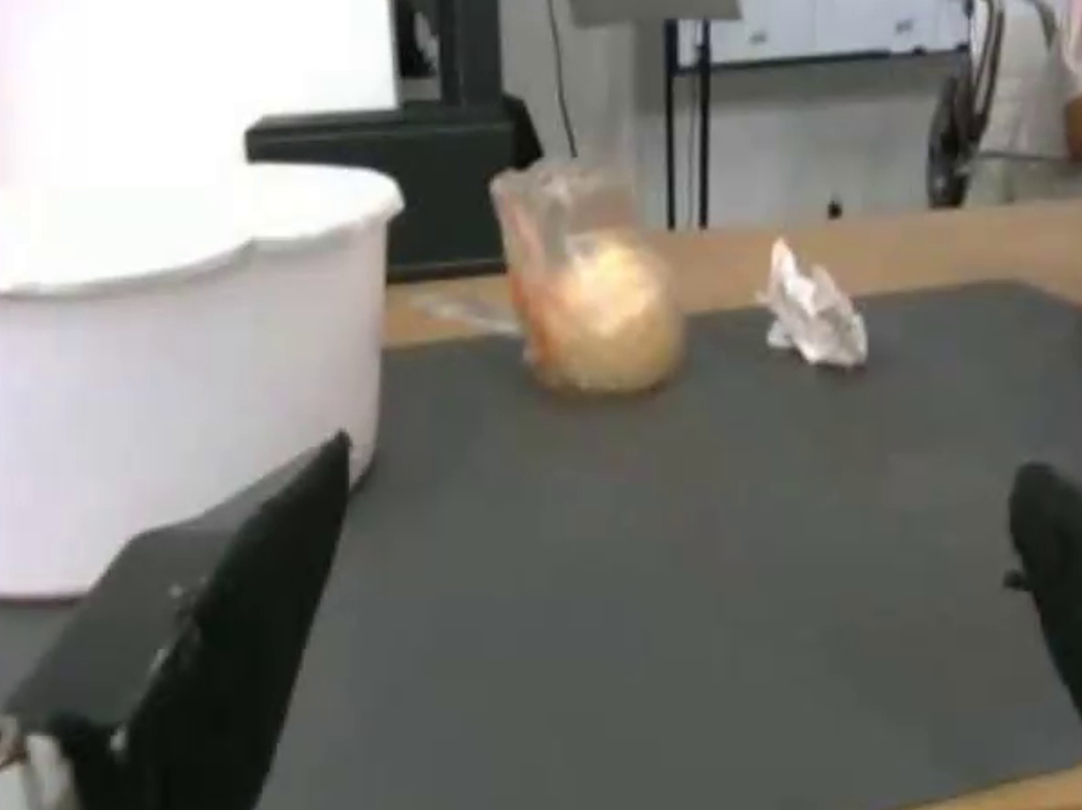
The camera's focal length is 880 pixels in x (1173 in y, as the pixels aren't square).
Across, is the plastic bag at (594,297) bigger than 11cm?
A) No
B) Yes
A)

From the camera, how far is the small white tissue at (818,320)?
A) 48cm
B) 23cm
A)

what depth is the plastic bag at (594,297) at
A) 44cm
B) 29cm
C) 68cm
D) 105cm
A)

